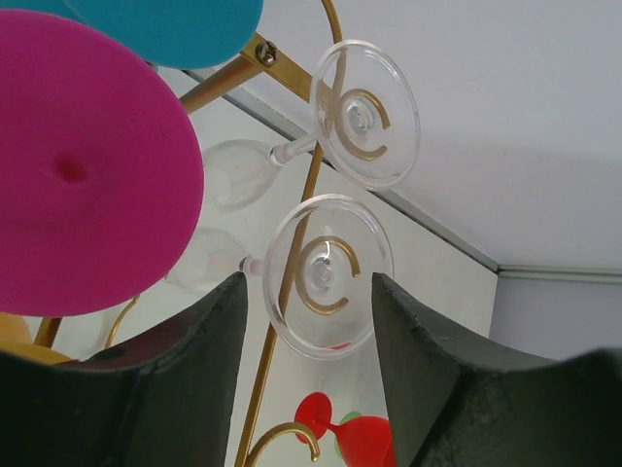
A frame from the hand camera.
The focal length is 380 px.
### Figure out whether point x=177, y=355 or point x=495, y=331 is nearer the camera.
point x=177, y=355

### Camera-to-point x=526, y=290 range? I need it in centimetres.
95.7

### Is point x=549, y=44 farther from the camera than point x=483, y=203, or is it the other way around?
point x=483, y=203

